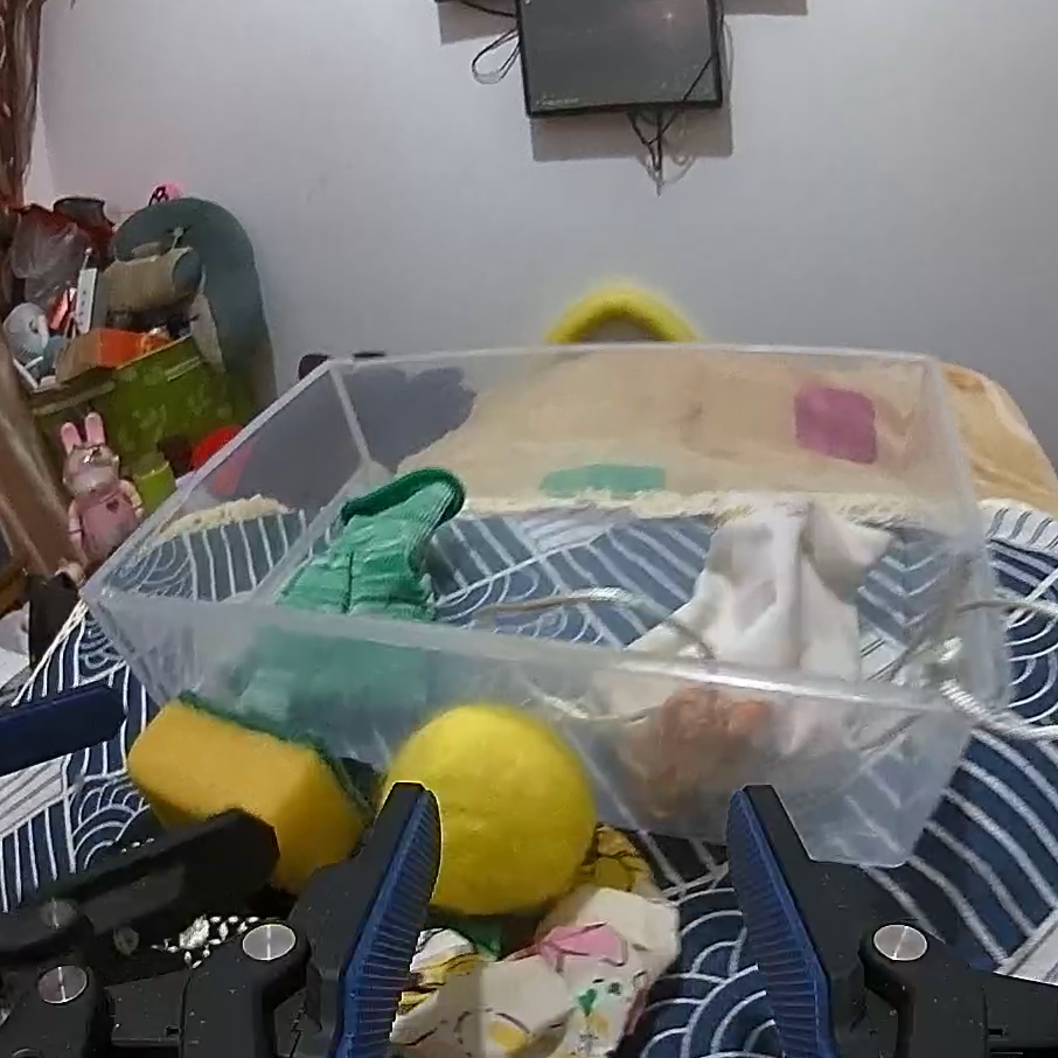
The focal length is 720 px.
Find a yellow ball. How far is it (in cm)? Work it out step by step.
Position in the image: (500, 808)
Edges: (454, 708), (538, 906)
Size in the image = √((538 - 454)² + (906 - 708)²) = 215 px
Real size ≈ 4.7 cm
Depth = focal length · real size / size in the image = 720 · 4.7 / 215 = 15.7 cm
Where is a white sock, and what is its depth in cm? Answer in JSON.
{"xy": [774, 592], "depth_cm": 17.6}
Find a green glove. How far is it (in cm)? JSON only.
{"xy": [377, 557], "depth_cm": 24.4}
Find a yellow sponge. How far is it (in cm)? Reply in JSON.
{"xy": [237, 779], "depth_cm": 15.1}
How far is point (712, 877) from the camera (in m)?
0.182
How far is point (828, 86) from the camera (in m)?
1.075
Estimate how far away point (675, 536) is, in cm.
28.4
